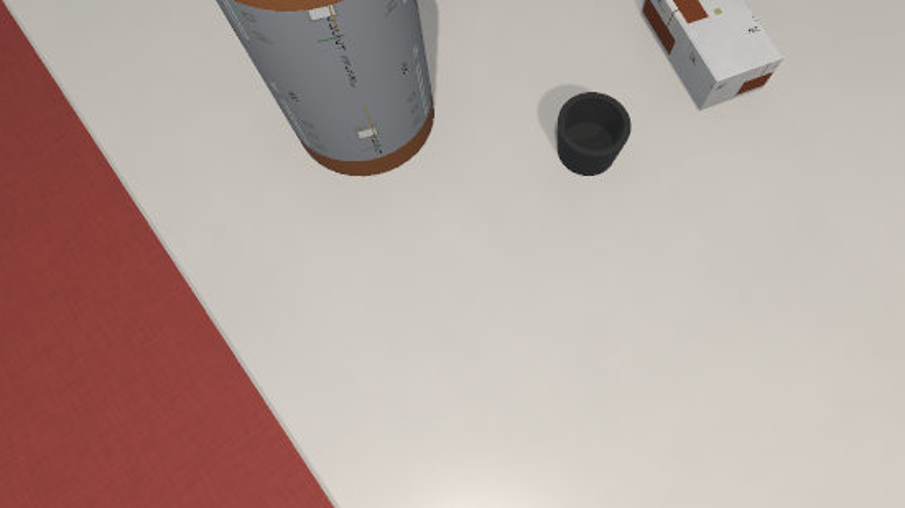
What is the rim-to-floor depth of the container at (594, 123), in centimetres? About 2 cm.
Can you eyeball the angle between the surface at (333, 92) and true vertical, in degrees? About 0°.
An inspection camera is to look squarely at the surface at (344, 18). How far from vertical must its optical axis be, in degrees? About 90°.
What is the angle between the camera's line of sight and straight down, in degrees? About 18°.
